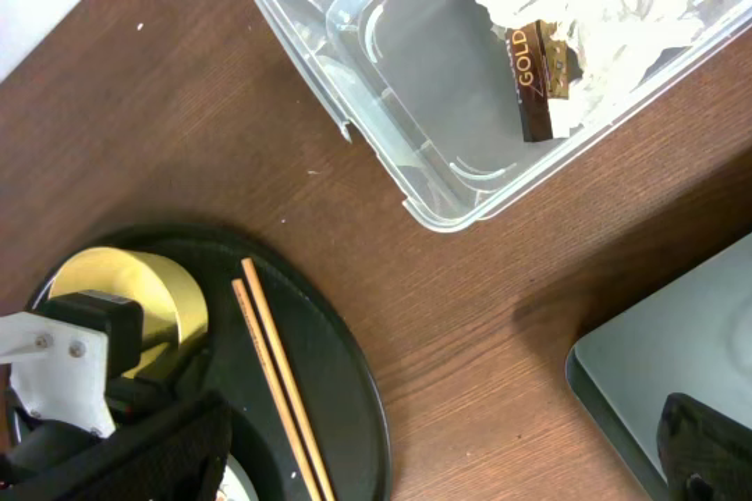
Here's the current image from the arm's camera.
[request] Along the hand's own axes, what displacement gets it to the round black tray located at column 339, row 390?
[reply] 8.2 cm to the left, 17.8 cm down, 20.6 cm forward.
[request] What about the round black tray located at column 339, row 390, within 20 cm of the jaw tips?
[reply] No.
